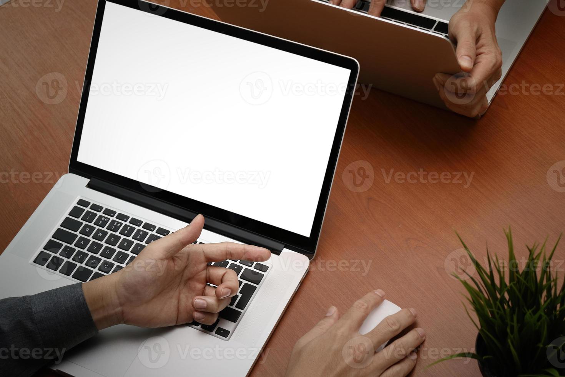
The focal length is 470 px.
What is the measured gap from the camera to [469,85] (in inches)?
32.4

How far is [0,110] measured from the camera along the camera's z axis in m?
1.05

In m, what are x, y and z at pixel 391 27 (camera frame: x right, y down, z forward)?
(0.17, -0.25, 0.72)

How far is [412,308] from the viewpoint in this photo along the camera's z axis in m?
0.73

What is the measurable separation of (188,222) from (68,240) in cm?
21

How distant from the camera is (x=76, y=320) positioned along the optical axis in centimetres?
69

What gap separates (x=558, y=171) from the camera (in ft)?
2.82

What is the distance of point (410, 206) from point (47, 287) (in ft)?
2.12

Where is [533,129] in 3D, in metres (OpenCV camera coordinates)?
(0.49, -0.12, 0.92)

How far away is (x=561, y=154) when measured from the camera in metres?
0.88

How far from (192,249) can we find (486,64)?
0.63m

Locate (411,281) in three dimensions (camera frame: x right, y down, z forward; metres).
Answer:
(0.21, 0.15, 0.77)

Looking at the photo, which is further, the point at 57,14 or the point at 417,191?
the point at 57,14

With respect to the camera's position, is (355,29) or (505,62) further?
(505,62)

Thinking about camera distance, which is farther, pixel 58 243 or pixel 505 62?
pixel 505 62

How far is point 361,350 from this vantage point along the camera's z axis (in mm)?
659

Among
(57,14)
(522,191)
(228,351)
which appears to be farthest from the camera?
(57,14)

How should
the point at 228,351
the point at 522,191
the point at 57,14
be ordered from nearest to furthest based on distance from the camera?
the point at 228,351 < the point at 522,191 < the point at 57,14

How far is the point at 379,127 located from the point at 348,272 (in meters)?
0.32

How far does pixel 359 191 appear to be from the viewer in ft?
2.90

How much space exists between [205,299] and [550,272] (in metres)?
0.45

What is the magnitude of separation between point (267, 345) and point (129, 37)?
0.59 meters

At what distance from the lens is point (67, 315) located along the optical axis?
699mm
